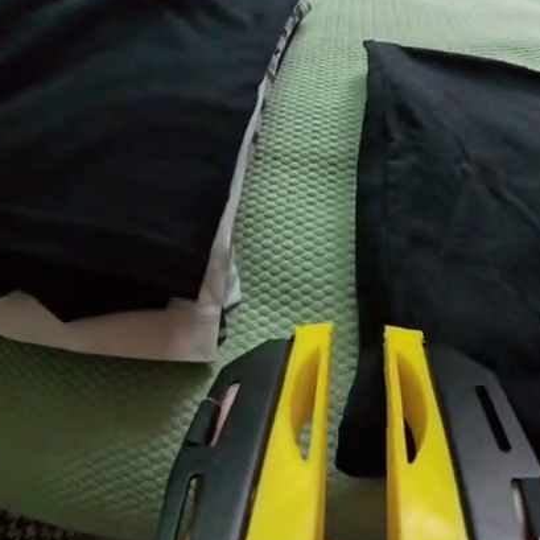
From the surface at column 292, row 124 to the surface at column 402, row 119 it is 9.0 cm.
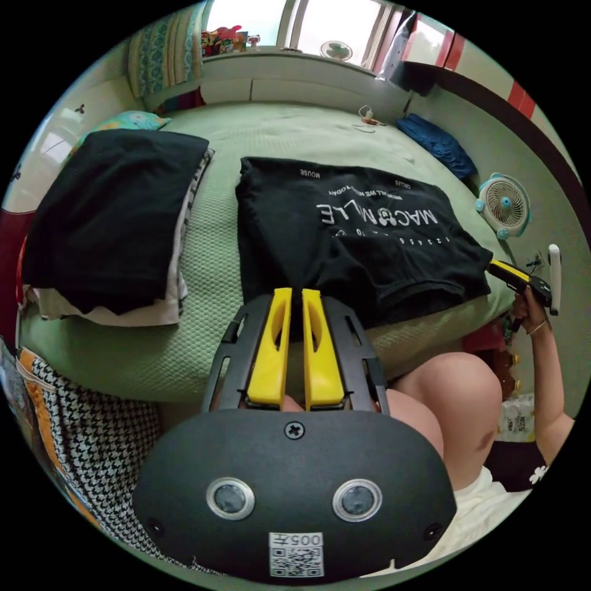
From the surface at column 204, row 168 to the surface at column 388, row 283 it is 46.2 cm.
